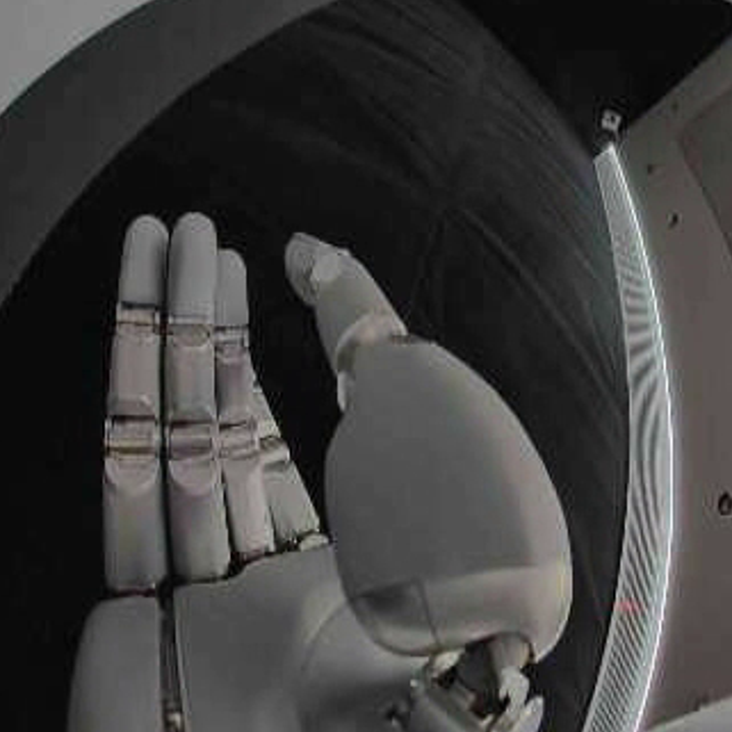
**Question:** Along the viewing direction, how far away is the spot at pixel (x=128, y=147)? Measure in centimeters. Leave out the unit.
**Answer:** 18.9

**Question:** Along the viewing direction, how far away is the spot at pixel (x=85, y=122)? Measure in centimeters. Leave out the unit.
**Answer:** 13.3

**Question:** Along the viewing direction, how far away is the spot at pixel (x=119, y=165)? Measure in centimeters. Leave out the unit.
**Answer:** 18.2

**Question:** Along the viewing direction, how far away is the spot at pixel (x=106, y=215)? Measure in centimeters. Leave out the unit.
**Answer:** 17.2

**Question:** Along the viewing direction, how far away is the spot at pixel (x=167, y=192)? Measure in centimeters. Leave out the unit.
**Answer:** 20.5

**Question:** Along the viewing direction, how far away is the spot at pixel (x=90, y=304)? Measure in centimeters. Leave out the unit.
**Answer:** 15.9

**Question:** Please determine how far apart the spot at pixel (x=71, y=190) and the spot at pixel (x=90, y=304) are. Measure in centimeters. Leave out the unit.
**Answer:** 8.4

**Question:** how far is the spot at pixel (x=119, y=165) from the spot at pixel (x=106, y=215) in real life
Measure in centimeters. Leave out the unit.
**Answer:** 4.4

